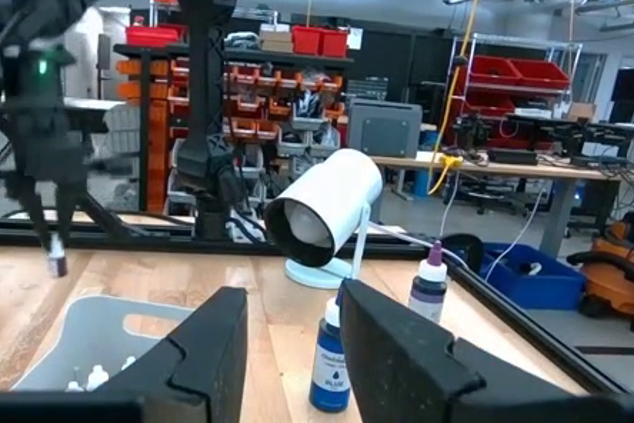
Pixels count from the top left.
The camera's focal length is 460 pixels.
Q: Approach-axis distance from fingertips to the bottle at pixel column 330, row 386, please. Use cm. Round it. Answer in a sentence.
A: The approach depth from the fingertips to the bottle at pixel column 330, row 386 is about 20 centimetres.
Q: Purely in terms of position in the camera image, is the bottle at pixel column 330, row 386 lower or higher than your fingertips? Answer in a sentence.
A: The bottle at pixel column 330, row 386 is lower in the camera image.
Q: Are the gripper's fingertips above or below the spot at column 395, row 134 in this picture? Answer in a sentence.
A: In the picture, the gripper's fingertips are below the spot at column 395, row 134.
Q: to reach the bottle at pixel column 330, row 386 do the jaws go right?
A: Yes.
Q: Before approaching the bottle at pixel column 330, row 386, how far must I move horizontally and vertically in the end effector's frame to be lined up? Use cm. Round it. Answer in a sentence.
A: The in-plane displacement from the gripper axis to the bottle at pixel column 330, row 386 amounts to 5 centimetres to the right and 20 centimetres down.
